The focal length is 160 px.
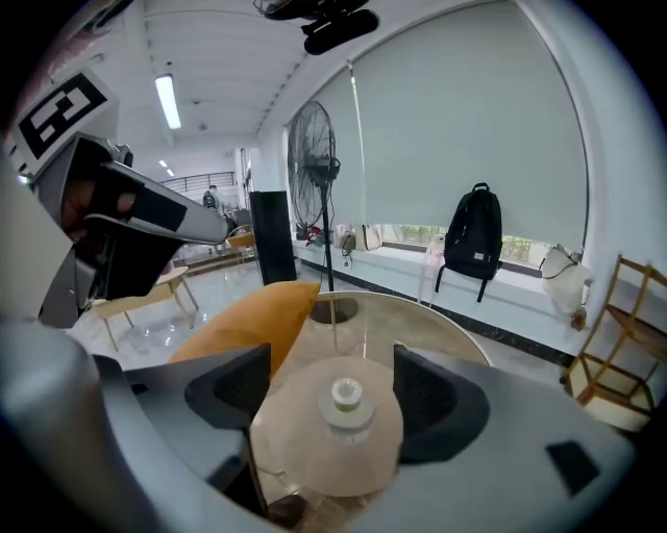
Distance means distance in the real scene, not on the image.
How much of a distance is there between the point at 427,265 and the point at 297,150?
3.705 ft

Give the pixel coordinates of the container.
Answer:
(346, 401)

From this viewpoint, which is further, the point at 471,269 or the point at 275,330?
the point at 471,269

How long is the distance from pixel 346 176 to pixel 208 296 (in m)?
1.98

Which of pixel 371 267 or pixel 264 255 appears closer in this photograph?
pixel 371 267

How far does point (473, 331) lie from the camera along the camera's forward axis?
731mm

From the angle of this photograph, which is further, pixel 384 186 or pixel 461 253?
pixel 384 186

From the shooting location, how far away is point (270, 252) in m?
1.54

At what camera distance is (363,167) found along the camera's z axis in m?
1.30

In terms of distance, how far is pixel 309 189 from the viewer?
0.97m

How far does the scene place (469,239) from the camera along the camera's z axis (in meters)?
0.69

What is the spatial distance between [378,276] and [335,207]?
976 mm

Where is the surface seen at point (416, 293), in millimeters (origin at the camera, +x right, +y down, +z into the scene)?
(582, 170, 1019)

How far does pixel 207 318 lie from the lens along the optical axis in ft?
3.57

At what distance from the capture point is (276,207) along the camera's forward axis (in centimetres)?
145.2

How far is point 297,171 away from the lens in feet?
2.83

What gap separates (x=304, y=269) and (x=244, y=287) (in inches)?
33.14

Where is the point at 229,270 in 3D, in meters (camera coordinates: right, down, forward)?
(-1.732, 0.024, 2.374)
